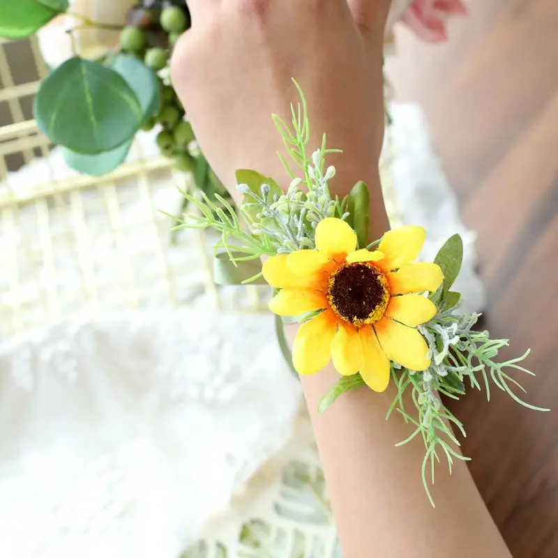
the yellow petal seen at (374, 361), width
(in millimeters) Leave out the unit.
10
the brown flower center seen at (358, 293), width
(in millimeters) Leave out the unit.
25
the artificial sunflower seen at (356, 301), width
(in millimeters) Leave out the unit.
71
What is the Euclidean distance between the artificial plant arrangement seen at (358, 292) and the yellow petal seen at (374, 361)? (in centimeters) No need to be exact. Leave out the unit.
3
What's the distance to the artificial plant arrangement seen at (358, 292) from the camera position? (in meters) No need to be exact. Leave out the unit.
0.37
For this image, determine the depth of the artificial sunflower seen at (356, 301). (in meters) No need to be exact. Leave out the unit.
0.37
